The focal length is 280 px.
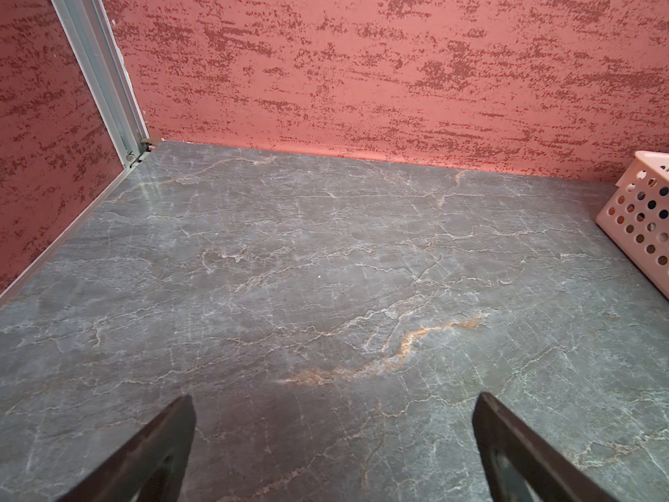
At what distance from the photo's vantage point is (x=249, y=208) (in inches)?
12.31

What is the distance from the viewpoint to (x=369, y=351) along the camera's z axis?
21.2cm

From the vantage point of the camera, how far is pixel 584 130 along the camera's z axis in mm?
410

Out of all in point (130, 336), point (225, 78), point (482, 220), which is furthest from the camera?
point (225, 78)

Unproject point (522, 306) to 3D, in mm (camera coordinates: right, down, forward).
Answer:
(168, 47, 254)

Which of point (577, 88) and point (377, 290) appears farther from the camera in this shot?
point (577, 88)

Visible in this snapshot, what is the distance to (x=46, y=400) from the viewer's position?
17.1 cm

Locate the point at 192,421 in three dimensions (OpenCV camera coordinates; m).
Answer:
(-0.048, 0.054, 0.096)

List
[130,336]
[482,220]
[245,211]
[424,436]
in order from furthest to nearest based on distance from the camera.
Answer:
[482,220] → [245,211] → [130,336] → [424,436]

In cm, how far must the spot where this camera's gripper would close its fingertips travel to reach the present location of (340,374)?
10.7

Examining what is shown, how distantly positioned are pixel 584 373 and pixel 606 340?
1.88 inches

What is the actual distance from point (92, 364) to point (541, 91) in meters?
0.549

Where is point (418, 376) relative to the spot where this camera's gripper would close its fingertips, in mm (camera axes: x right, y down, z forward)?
(60, 34, 106)

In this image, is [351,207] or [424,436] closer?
[424,436]

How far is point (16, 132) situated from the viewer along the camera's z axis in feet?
0.888

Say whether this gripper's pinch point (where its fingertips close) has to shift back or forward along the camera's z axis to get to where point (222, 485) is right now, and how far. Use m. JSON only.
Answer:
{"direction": "forward", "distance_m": 0.056}

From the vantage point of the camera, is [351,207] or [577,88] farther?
[577,88]

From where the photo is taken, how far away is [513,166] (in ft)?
1.477

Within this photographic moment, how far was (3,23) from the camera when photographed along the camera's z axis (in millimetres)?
253

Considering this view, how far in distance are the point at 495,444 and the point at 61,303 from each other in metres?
0.288

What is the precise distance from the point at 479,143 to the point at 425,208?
17.2cm

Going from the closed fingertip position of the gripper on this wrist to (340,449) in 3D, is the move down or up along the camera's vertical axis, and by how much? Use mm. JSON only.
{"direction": "down", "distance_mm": 60}

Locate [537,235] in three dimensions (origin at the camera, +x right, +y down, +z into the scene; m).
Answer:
(0.235, -0.017, 0.328)

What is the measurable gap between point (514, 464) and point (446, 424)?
4.78 inches

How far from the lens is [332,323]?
0.224 m

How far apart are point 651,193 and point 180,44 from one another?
21.71 inches

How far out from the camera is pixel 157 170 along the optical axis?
13.59 inches
